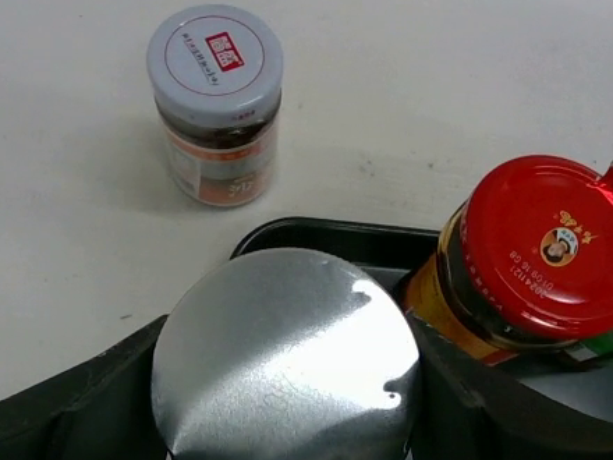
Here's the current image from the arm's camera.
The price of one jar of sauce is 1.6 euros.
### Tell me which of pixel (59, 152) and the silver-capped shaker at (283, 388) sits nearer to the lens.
The silver-capped shaker at (283, 388)

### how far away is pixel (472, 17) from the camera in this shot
40.6 cm

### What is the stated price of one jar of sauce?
The stated price is 1.6 euros.

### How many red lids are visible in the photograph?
One red lid.

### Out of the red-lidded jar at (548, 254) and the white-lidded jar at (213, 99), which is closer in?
The red-lidded jar

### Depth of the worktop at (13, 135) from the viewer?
32.9 cm

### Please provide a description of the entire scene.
A shiny, silver-topped object is held between dark gripper fingers in the foreground, above a pale surface. A glass jar with a whitish lid stands further back on the left, and a jar with a red lid is on the right. Part of a black tray is visible behind the silver-topped object.

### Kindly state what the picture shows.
The picture shows a silver-topped object in a dark gripper, with two lidded jars and a black tray on a pale surface.

